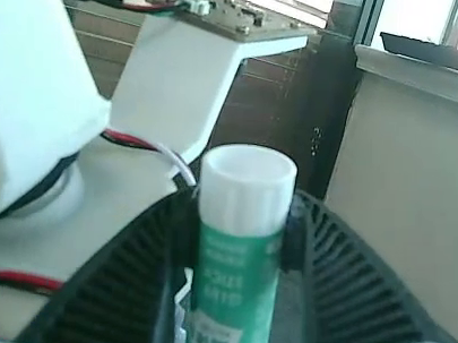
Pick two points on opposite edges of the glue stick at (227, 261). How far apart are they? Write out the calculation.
Real span ≈ 1.9 cm
Opposite edges: (197, 257), (279, 268)
Apparent span = √((279 − 197)² + (268 − 257)²) = 83 px
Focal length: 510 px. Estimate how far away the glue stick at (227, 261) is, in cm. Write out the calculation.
Distance from the camera = focal length × real span ÷ apparent span = 510 × 1.9 ÷ 83 = 11.7 cm
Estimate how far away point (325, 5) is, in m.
0.702
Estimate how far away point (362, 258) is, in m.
0.100
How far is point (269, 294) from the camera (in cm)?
11.8
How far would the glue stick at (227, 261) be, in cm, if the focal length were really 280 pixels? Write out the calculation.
Distance from the camera = focal length × real span ÷ apparent span = 280 × 1.9 ÷ 83 = 6.4 cm
